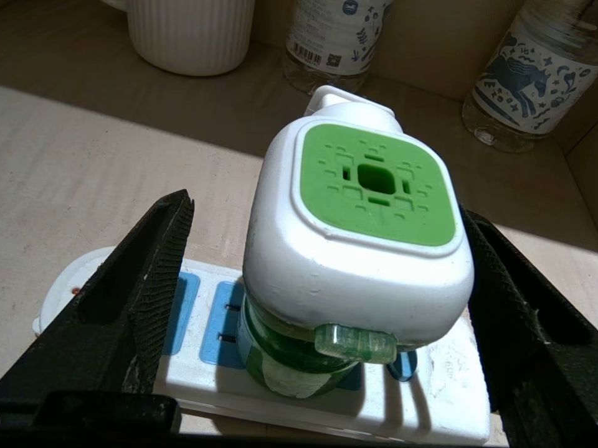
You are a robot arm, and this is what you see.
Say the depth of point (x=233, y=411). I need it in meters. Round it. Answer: 0.14
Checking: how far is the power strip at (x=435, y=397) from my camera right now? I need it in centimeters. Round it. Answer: 15
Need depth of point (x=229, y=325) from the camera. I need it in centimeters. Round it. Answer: 15
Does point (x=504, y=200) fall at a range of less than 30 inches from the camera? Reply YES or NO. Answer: YES
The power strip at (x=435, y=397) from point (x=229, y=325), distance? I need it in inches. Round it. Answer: 3
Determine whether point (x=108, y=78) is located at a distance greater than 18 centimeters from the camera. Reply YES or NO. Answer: YES
